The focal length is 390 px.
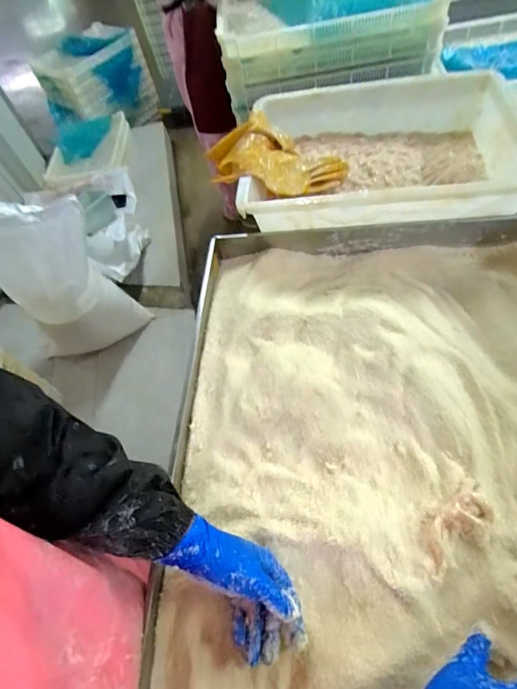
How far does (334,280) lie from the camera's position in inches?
28.48

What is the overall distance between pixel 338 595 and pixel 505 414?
1.099 ft

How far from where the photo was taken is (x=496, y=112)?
2.507 feet

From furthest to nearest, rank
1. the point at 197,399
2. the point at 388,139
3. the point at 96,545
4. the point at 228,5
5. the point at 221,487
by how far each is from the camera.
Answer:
the point at 228,5, the point at 388,139, the point at 197,399, the point at 221,487, the point at 96,545

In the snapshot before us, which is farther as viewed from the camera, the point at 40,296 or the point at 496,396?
the point at 40,296

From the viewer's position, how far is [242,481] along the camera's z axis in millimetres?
525

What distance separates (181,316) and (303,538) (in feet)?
4.495

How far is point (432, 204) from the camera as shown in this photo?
2.148ft

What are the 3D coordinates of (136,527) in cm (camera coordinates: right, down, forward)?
(-11.8, 17.9, 38.8)

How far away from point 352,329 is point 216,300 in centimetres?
24.5

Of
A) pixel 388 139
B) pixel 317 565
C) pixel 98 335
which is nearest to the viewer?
pixel 317 565

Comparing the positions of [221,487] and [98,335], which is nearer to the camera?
[221,487]

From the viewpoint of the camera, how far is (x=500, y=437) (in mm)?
526

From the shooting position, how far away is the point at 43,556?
298 mm

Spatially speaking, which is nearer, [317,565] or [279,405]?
[317,565]

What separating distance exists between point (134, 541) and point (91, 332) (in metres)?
1.401

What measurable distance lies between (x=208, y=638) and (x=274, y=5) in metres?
1.489

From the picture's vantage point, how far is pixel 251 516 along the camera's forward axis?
0.504m

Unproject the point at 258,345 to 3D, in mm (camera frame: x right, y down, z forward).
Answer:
(1, 1, 635)

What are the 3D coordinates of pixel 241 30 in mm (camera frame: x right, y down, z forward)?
(-45, -851, 1058)

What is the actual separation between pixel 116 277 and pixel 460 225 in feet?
4.141

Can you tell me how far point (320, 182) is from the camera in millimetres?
792

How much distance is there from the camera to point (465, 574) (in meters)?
0.445
